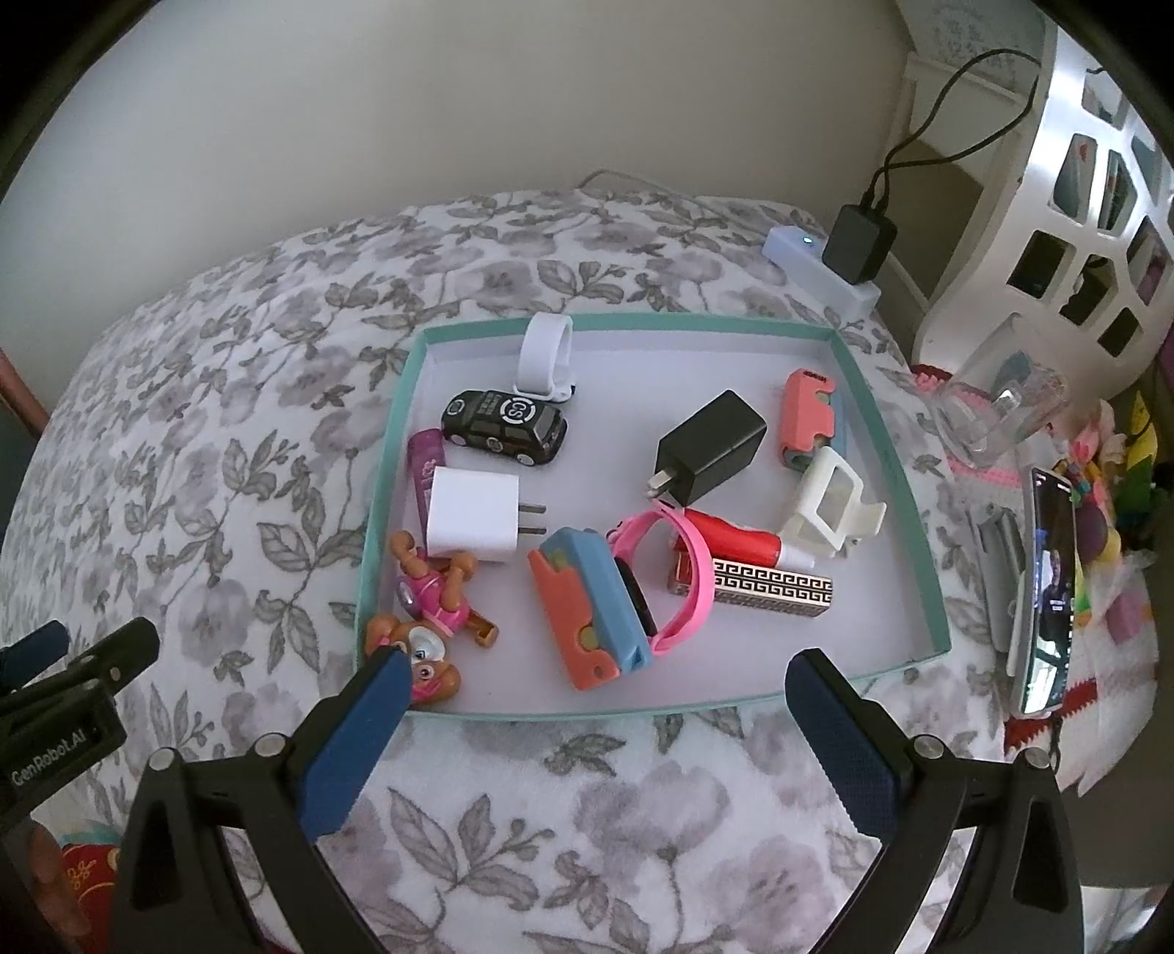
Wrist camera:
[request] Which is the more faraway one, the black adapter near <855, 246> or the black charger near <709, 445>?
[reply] The black adapter.
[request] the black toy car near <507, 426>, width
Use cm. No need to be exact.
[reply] 3cm.
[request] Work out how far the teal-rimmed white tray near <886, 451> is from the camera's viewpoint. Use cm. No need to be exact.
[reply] 23cm.
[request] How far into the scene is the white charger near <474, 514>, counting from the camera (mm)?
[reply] 200mm.
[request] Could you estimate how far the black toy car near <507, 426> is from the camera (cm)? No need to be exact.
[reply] 23cm.
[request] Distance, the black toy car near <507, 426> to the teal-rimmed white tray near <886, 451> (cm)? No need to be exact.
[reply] 22cm.
